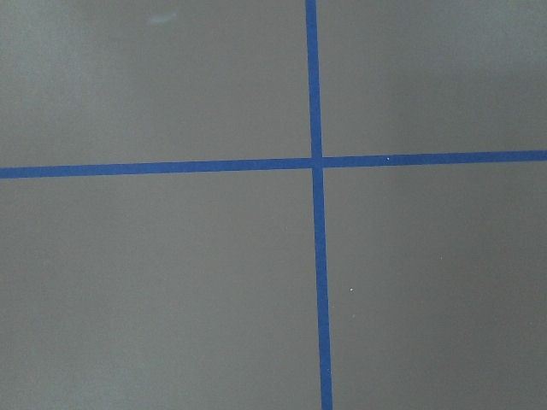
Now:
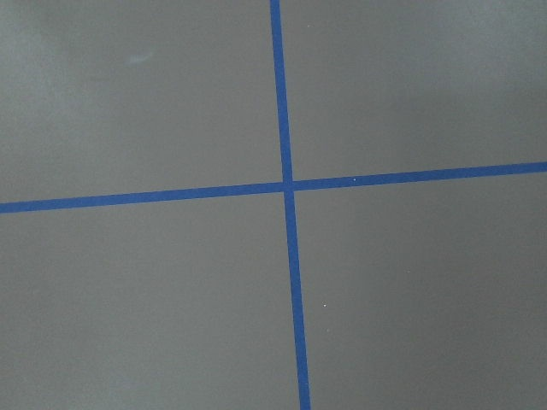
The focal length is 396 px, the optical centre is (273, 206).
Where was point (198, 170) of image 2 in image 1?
[222, 141]
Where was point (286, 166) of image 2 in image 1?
[316, 141]
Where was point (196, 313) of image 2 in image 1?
[214, 293]
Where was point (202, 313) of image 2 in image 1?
[221, 293]
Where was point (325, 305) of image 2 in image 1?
[351, 290]
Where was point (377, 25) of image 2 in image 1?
out of view
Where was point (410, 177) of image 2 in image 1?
[448, 158]
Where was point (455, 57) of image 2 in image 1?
[504, 31]
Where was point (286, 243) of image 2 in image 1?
[313, 222]
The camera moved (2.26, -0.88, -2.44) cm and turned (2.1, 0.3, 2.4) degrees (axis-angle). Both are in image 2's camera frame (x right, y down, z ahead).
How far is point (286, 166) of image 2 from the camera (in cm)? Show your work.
Same point in image 1: (316, 141)
Lens distortion: small
With the camera's turn undone = (316, 141) rotated by (-2.1, -0.3, -2.4) degrees = (311, 154)
Shift in x = 311 - 286 = 25 px
Pixels from centre = 311 - 273 = 38 px
Depth = (focal length * move right - pixels from centre * move ahead) / shift = (396 * 2.26 - 38 * (-2.44)) / 25 = (894.96 - (-92.72)) / 25 = 987.68 / 25 = 39.5 cm
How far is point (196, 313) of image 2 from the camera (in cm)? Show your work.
Same point in image 1: (214, 293)
Lens distortion: small
With the camera's turn undone = (214, 293) rotated by (-2.1, -0.3, -2.4) degrees = (215, 311)
Shift in x = 215 - 196 = 19 px
Pixels from centre = 215 - 273 = -58 px
Depth = (focal length * move right - pixels from centre * move ahead) / shift = (396 * 2.26 - (-58) * (-2.44)) / 19 = (894.96 - 141.52) / 19 = 753.44 / 19 = 39.7 cm
